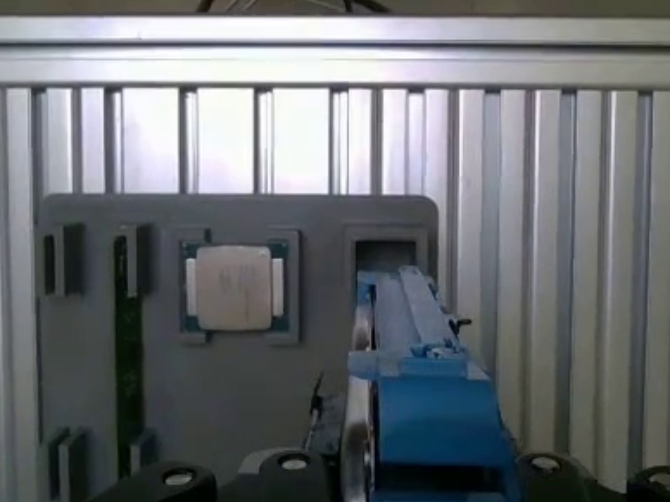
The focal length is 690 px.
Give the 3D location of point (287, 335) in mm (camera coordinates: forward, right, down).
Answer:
(349, -24, 42)

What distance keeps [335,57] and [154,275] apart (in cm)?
14.6

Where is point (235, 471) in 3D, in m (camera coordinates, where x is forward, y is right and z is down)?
(0.363, -0.052, 0.115)

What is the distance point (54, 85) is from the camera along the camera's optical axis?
0.36 m

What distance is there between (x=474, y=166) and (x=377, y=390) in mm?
248

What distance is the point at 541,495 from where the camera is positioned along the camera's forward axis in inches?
4.19

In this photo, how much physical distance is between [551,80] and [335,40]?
11.4 centimetres

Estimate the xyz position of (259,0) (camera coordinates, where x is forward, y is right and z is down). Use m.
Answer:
(0.975, -0.109, -0.364)

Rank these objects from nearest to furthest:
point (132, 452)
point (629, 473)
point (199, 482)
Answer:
1. point (199, 482)
2. point (132, 452)
3. point (629, 473)

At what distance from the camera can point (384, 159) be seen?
1.162 feet

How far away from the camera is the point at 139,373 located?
35.6 centimetres

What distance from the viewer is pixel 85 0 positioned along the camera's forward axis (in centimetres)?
113.7

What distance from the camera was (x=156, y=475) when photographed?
112 mm

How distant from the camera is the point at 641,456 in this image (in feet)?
1.20

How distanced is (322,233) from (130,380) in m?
0.12

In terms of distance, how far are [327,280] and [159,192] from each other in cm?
9.8

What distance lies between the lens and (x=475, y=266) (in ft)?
1.17

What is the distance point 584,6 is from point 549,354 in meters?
0.94

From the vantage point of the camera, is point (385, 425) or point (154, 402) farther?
point (154, 402)

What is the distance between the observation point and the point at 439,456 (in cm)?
11.3

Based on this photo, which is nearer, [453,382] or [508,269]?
[453,382]

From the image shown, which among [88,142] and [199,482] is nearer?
[199,482]

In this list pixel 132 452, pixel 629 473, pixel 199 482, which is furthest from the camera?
pixel 629 473
